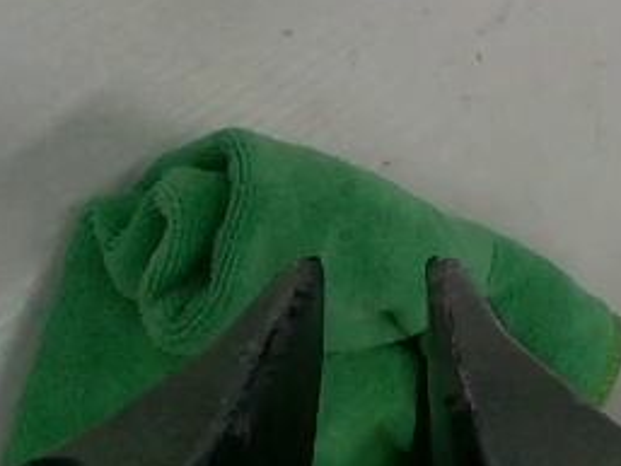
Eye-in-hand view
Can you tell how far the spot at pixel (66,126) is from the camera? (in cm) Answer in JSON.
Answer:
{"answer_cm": 22.9}
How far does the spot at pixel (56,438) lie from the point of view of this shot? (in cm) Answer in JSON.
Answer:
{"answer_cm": 23.2}
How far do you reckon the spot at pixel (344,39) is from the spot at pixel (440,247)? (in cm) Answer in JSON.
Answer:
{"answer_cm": 6.4}
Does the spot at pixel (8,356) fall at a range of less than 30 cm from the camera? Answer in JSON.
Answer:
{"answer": true}
